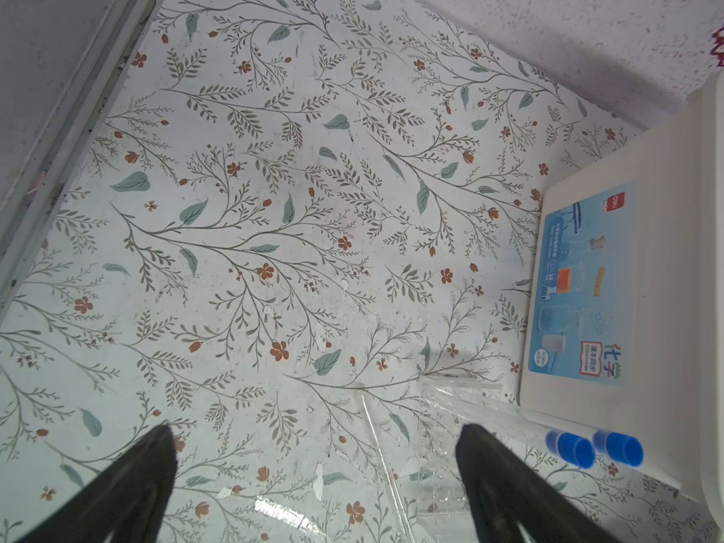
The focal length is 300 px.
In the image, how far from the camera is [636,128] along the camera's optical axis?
0.527 meters

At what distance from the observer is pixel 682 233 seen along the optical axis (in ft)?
0.904

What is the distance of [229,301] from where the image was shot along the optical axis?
11.18 inches

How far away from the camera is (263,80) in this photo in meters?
0.328

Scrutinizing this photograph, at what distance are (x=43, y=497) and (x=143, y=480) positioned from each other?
27.6 centimetres

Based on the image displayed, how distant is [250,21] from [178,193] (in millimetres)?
209

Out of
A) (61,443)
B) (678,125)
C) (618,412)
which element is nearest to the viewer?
(61,443)

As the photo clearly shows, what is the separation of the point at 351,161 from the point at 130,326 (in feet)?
0.903

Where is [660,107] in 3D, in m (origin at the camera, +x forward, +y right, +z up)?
(0.545, 0.461, 0.240)

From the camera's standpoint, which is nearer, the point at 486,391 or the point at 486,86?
the point at 486,391

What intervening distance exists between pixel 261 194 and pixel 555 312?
33.9cm

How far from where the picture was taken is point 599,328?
31.4 cm

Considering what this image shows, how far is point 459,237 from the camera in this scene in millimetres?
387

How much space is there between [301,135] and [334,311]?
187 mm

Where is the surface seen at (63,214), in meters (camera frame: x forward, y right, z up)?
(0.243, -0.273, 0.049)

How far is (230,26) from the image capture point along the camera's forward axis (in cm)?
32.3

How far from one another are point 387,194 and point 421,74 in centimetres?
16.5

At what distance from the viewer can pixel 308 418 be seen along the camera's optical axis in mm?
296

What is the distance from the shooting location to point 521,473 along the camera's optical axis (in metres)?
0.076

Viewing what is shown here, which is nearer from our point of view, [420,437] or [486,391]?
[420,437]

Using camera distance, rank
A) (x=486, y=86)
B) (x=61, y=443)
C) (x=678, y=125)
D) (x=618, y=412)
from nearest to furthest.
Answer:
(x=61, y=443) → (x=618, y=412) → (x=678, y=125) → (x=486, y=86)

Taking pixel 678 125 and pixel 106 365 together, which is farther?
pixel 678 125

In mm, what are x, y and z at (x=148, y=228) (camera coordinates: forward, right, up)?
(267, -205, 39)
